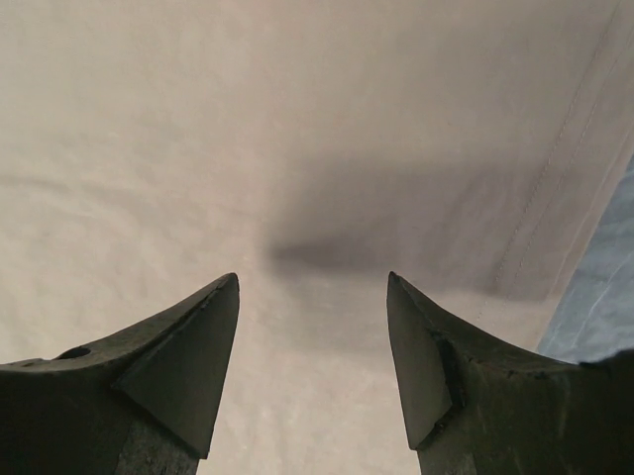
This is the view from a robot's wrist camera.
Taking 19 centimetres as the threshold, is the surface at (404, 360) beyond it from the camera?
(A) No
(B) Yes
(A) No
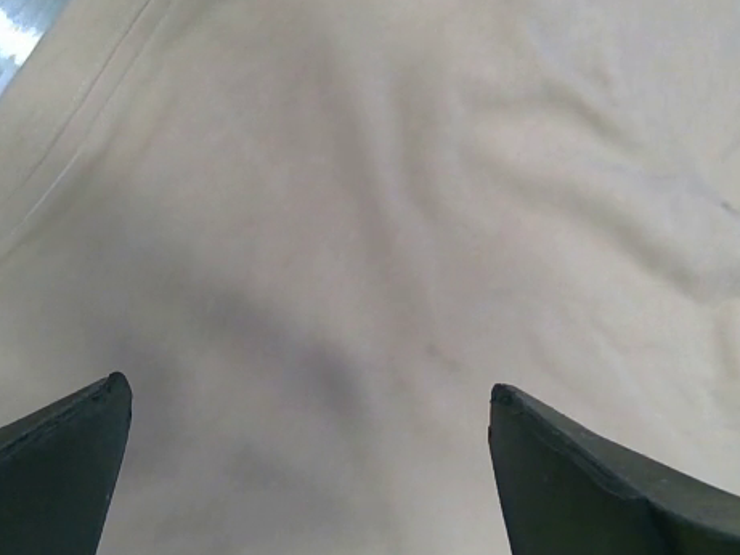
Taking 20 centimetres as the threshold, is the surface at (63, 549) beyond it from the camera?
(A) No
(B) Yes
(A) No
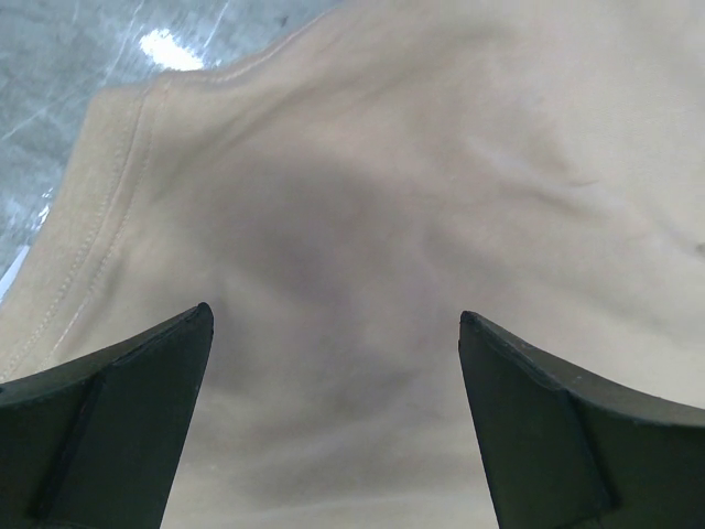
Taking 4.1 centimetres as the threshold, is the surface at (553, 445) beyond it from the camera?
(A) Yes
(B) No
(A) Yes
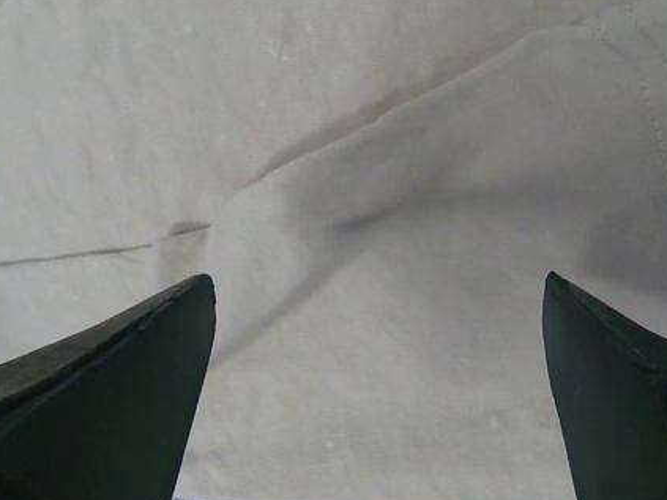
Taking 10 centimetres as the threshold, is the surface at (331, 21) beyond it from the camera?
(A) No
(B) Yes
(B) Yes
